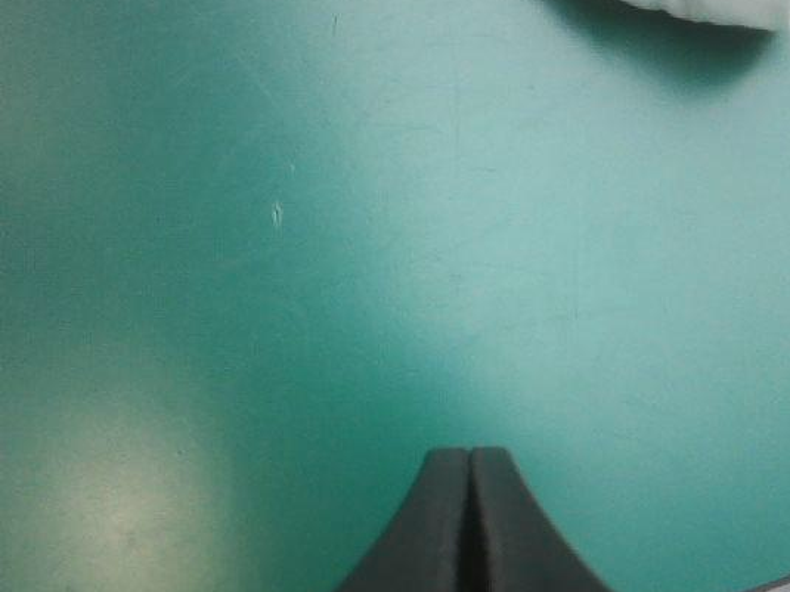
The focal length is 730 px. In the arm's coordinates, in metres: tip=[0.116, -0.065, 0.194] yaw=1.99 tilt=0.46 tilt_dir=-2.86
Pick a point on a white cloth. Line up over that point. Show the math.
White cloth: pixel (773, 11)
Going straight down, the gripper lands at: (447, 437)
Error right in the picture ≈ 0.107 m
Error up in the picture ≈ 0.134 m
Picture right, in the arm's axes = (cos(yaw), sin(yaw)) = (cos(1.99), sin(1.99)) = (-0.407, 0.913)
Picture up, in the arm's axes = (-sin(yaw), cos(yaw)) = (-0.913, -0.407)
Move = error right × picture right + error up × picture up = 0.107 × (-0.407, 0.913) + 0.134 × (-0.913, -0.407) = (-0.166, 0.043) m
Target = tip + move = (0.116, -0.065) + (-0.166, 0.043) = (-0.050, -0.022) m
Distance to move = √((-0.166)² + 0.043²) = 0.171 m
Lined up before the move (within 0.02 m)? 0.171 ≥ 0.02, so no
